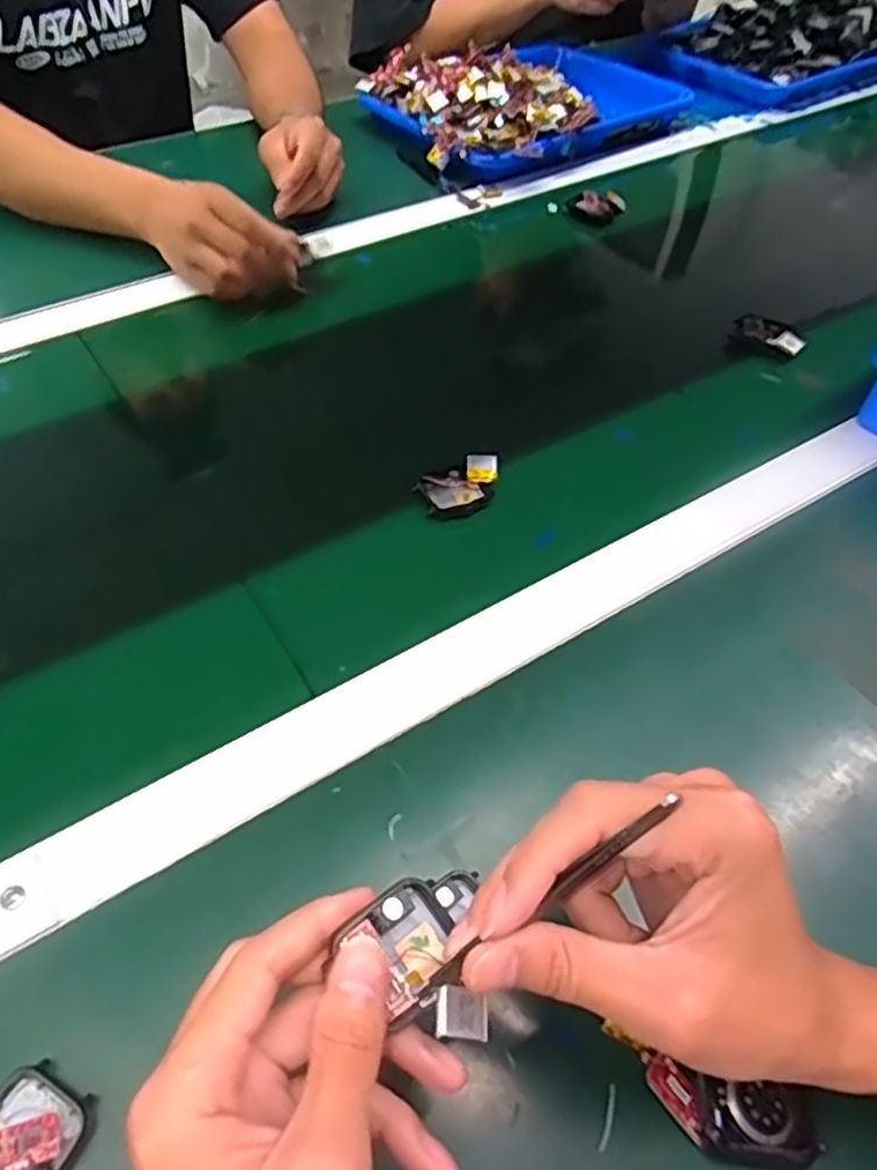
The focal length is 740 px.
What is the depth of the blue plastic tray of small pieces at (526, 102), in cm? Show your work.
Opposite edges: (360, 102), (693, 95)
Real size ≈ 38.9 cm
Size in pixels = √((693 - 360)² + (102 - 95)²) = 333 px
Distance from the camera = focal length · real size / size in pixels = 740 · 38.9 / 333 = 86.4 cm
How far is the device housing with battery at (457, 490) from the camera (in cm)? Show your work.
Opposite edges: (416, 492), (497, 454)
Real size ≈ 6.0 cm
Size in pixels = √((497 - 416)² + (492 - 454)²) = 89 px
Distance from the camera = focal length · real size / size in pixels = 740 · 6.0 / 89 = 49.9 cm
